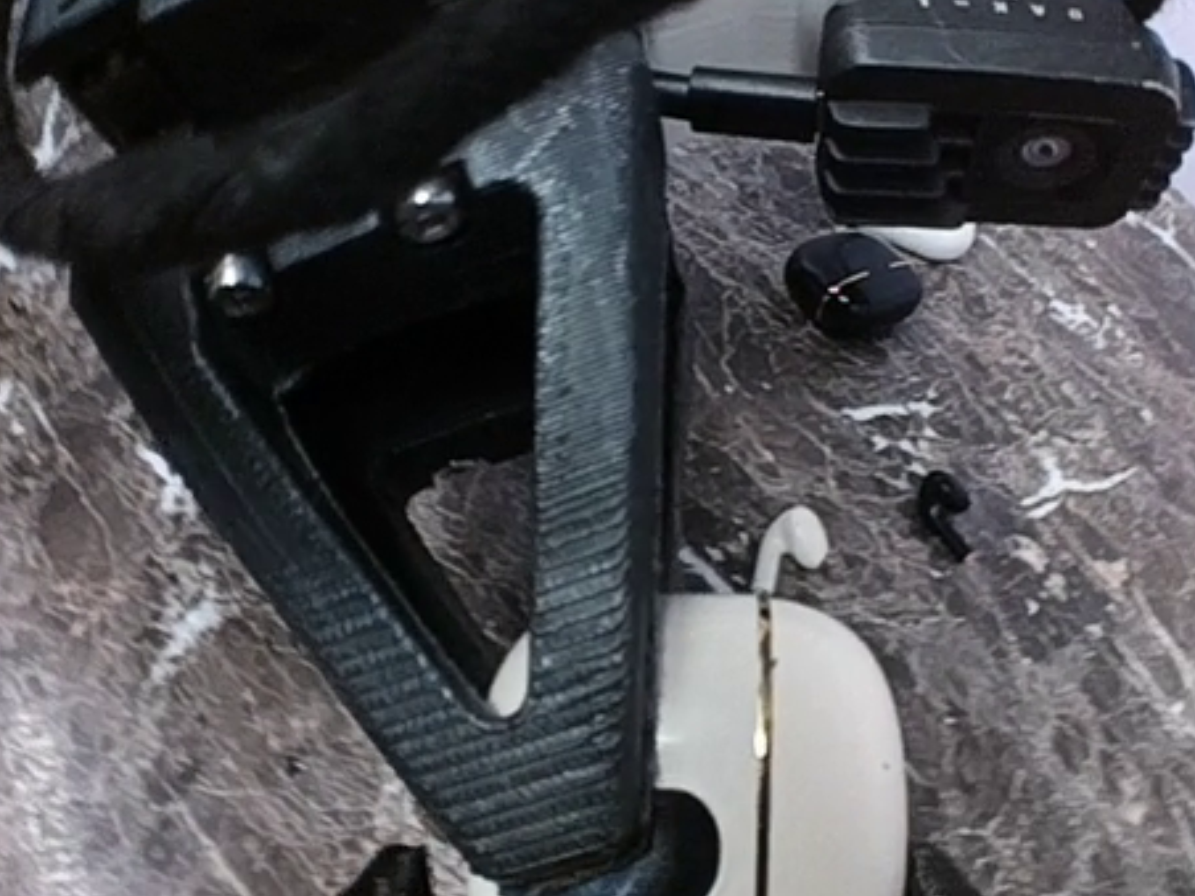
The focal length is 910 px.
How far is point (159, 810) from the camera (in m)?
0.17
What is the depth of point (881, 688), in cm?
9.0
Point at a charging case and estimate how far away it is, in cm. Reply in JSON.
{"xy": [744, 855], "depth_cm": 7.7}
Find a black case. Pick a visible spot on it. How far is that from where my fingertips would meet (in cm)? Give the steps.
Where the fingertips would meet: at (657, 893), depth ≈ 9.4 cm
Black case: at (857, 284), depth ≈ 32.5 cm
Forward = object depth − fingertip depth = 32.5 − 9.4 = 23.1 cm
Right of the fingertips ≈ 7.4 cm
Down from the fingertips ≈ -10.7 cm
Total distance = √(forward² + right² + down²) = √(23.1² + 7.4² + (-10.7)²) = 26.5 cm
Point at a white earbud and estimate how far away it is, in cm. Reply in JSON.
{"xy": [791, 545], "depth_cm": 25.4}
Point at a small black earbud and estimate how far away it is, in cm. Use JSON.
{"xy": [942, 511], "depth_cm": 28.0}
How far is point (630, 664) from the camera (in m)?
0.08
